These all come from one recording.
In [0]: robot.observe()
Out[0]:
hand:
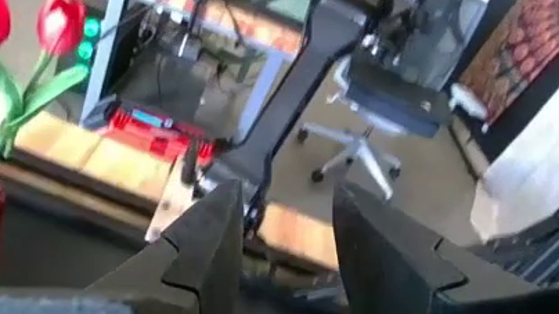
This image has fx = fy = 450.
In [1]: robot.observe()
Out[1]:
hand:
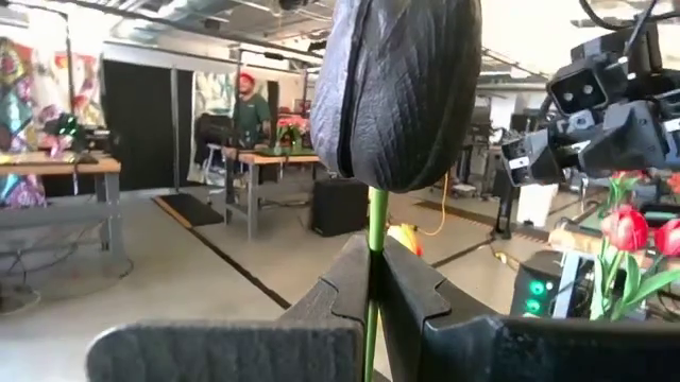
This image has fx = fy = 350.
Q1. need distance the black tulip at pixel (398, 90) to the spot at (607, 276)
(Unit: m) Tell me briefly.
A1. Best guess: 0.51 meters.

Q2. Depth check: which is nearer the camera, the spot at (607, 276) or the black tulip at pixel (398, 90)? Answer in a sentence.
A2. That's the black tulip at pixel (398, 90).

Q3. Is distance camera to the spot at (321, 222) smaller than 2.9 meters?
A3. no

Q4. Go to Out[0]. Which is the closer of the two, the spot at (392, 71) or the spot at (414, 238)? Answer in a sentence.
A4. It's the spot at (414, 238).

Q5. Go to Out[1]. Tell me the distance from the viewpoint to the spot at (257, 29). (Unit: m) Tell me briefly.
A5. About 5.05 meters.

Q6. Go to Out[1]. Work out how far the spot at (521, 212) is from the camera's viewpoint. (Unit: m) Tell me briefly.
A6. About 4.50 meters.

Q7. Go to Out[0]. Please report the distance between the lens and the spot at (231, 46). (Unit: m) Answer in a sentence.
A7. The depth is 2.63 meters.

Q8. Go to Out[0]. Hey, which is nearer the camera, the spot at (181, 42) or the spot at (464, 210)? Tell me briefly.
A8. Looks like the spot at (181, 42).

